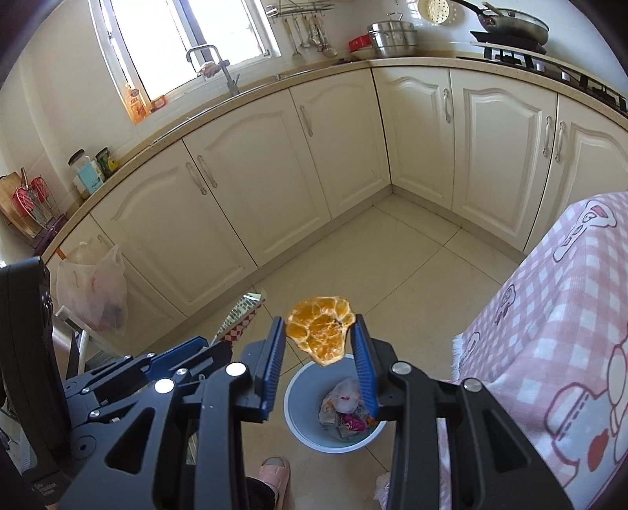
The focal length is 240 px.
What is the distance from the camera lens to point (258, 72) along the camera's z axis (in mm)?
1031

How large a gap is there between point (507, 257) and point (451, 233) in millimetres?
304

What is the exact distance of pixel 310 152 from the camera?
2.996ft

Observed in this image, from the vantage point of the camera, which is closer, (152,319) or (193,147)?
(193,147)

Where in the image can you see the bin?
[309,431]

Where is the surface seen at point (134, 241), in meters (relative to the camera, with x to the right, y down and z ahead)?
(-0.665, -0.077, 0.700)

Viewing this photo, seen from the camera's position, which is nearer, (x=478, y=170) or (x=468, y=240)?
(x=478, y=170)

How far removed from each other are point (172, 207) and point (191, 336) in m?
0.631

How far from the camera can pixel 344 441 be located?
1.797 ft

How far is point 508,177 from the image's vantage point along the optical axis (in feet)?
2.060

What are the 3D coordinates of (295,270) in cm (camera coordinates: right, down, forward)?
(-9.6, 3.6, 112.8)

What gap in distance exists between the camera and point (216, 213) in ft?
2.774

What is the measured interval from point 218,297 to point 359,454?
878 mm

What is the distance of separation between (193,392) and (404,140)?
1.193m

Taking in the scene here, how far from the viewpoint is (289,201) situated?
99.7 centimetres

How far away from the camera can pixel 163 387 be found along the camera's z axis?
0.200ft

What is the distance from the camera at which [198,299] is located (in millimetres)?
994

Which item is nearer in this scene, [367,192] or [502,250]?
[502,250]
